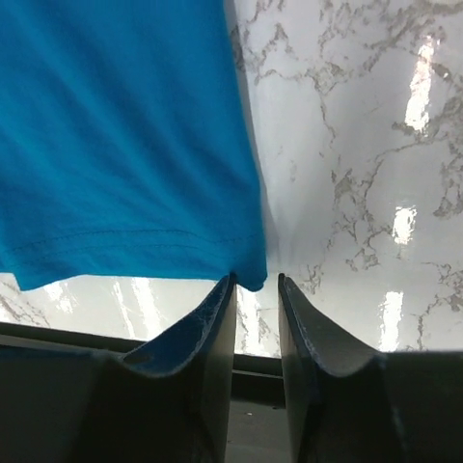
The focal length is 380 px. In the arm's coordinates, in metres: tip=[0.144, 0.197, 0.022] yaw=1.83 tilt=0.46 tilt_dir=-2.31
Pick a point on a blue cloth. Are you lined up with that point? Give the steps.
Blue cloth: pixel (104, 163)
Going straight down, the gripper lands at: (260, 274)
Gap right in the image: about -0.063 m
Gap up in the image: about 0.044 m
Image right, in the arm's axes = (cos(yaw), sin(yaw)) = (cos(1.83), sin(1.83)) = (-0.256, 0.967)
Image up, in the arm's axes = (-sin(yaw), cos(yaw)) = (-0.967, -0.256)
Move = gap right * image right + gap up * image up = -0.063 * (-0.256, 0.967) + 0.044 * (-0.967, -0.256) = (-0.026, -0.072) m
Goal = tip + move = (0.144, 0.197) + (-0.026, -0.072) = (0.118, 0.125) m
Distance to move = sqrt((-0.026)^2 + (-0.072)^2) = 0.077 m
Lined up (within 0.02 m)? 0.077 >= 0.02, so no
